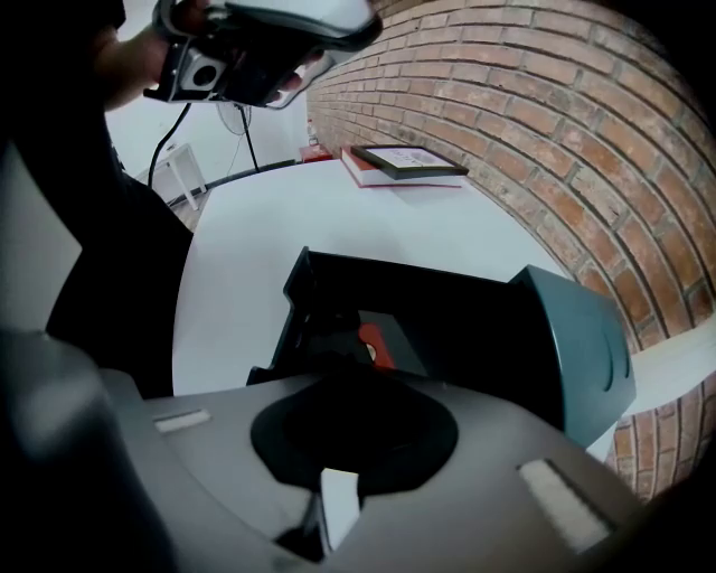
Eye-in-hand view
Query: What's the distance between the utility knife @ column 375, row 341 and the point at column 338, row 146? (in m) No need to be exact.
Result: 1.43m.
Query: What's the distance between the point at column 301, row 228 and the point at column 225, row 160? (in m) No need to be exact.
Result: 2.78m.
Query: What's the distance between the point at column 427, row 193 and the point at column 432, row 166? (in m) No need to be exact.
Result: 0.05m.
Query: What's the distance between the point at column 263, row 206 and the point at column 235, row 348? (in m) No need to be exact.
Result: 0.22m.
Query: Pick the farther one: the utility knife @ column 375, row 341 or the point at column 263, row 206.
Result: The point at column 263, row 206.
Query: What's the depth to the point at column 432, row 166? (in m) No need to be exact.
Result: 0.26m.
